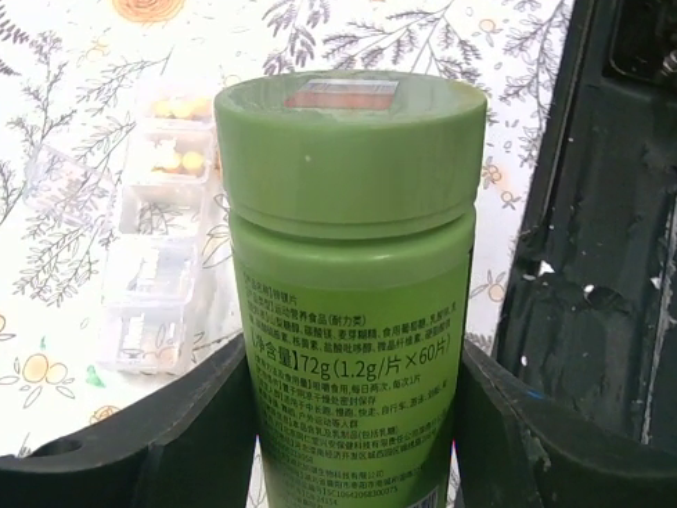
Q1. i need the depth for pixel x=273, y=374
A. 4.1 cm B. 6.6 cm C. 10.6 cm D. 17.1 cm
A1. C

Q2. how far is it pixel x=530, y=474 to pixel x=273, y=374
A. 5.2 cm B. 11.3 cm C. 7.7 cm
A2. A

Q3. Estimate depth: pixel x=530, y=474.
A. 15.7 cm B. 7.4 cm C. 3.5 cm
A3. B

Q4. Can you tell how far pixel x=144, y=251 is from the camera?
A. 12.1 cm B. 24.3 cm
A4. B

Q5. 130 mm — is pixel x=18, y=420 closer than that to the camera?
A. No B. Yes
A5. A

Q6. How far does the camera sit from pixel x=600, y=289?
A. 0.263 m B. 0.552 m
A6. A

